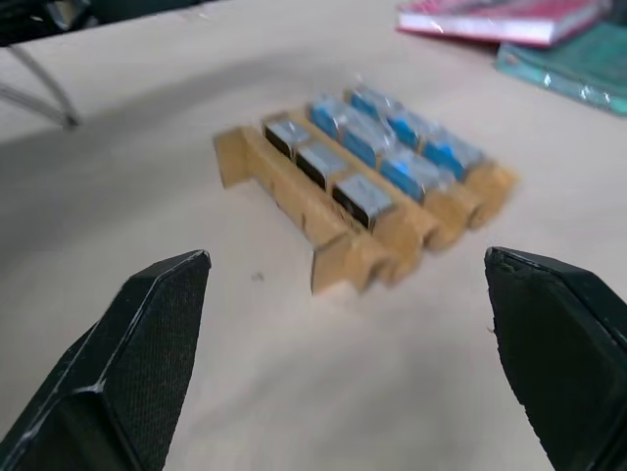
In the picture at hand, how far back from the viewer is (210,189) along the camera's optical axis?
336 mm

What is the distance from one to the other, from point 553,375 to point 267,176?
0.863ft

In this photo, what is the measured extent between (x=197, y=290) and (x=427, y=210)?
206 millimetres

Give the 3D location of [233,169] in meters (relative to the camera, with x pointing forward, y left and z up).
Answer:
(0.329, 0.063, 0.054)

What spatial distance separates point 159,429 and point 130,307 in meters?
0.022

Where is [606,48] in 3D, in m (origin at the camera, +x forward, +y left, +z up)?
(0.475, -0.366, 0.226)

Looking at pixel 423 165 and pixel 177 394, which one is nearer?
pixel 177 394

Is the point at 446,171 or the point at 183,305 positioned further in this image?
the point at 446,171

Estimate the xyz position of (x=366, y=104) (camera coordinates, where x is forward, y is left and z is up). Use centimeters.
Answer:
(34.9, -5.2, 11.5)

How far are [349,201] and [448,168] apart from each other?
8.8 centimetres

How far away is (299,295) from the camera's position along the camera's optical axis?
25.9cm

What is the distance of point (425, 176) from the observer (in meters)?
0.274

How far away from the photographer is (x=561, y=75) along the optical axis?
0.449 metres

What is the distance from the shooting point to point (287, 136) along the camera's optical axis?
1.018ft

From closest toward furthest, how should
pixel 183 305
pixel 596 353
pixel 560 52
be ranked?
pixel 596 353, pixel 183 305, pixel 560 52

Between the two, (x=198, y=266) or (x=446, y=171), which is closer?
(x=198, y=266)

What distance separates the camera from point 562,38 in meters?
0.473

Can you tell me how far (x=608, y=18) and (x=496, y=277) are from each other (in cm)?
64.1

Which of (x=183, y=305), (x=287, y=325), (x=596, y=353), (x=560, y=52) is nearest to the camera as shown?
(x=596, y=353)

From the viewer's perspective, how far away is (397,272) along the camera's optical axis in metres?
0.261

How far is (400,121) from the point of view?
32.4 centimetres

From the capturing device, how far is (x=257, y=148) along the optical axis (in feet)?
1.028
